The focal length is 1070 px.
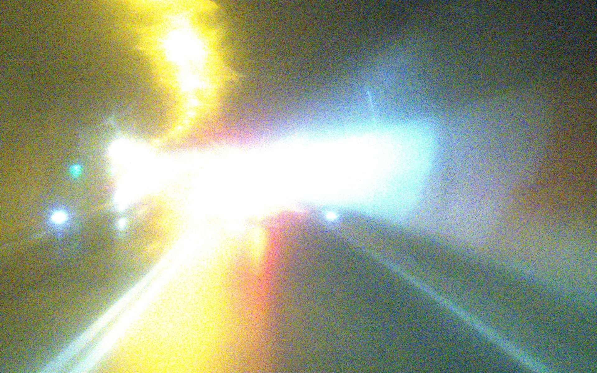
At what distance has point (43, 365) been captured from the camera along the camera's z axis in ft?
27.1

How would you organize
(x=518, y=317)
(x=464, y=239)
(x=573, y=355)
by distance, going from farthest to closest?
(x=464, y=239) > (x=518, y=317) > (x=573, y=355)

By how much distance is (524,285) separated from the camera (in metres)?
13.2

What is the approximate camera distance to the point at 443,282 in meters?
14.2

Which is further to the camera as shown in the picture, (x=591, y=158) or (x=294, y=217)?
(x=294, y=217)

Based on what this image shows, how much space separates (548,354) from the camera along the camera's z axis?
28.0 ft

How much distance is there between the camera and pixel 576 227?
1264 centimetres

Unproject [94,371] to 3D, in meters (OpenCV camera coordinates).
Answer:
(-1.56, 1.45, 8.26)

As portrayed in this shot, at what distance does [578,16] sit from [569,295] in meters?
3.17

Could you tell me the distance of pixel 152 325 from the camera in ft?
33.5

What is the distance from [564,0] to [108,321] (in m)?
6.58

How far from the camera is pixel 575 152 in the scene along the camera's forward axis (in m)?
13.2

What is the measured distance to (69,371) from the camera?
26.2ft

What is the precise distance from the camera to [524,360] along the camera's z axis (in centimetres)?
860

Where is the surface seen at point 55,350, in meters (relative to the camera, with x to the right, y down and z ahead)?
(-1.95, 1.35, 8.63)

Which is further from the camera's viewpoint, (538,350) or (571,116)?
(571,116)

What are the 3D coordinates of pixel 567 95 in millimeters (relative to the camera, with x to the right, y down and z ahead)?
(3428, -1097, 13491)

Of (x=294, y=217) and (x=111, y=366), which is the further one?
(x=294, y=217)

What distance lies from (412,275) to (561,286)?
3.21 m

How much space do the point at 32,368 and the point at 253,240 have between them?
925 inches

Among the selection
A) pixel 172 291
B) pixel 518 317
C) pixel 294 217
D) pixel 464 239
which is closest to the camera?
pixel 518 317

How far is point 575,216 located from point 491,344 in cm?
356

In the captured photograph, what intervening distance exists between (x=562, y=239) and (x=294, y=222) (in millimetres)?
18213
